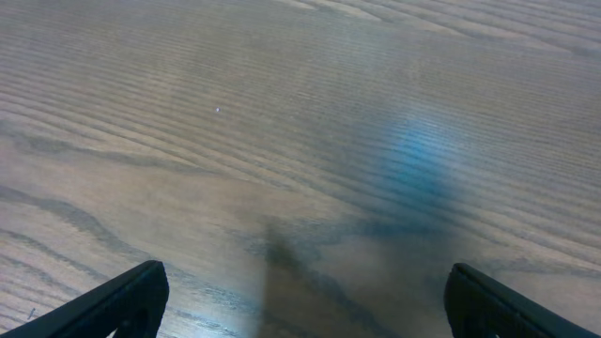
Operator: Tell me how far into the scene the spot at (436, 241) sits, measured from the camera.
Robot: 18.6 cm
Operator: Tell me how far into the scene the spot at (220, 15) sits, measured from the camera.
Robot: 28.3 cm
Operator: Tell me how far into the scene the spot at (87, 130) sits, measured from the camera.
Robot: 23.1 cm
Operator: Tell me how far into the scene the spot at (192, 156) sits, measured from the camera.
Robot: 21.8 cm
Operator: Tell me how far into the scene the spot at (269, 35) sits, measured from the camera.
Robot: 27.0 cm
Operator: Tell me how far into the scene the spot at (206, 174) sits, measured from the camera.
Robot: 21.2 cm
